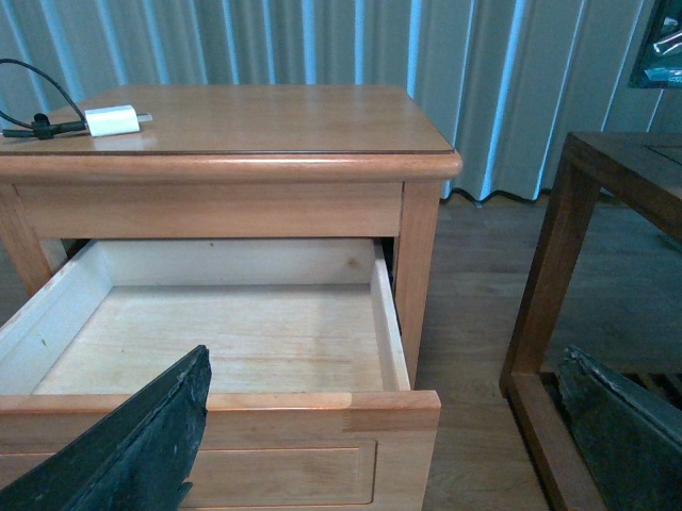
Question: does the gripper need to shift left to line up with the drawer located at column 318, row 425
(Y/N)
Answer: Y

Question: How much more forward travel do the fingers need to be level with the drawer? Use a full sentence.
Answer: Looking down the gripper's axis, the fingertips are behind the drawer by 10.1 cm.

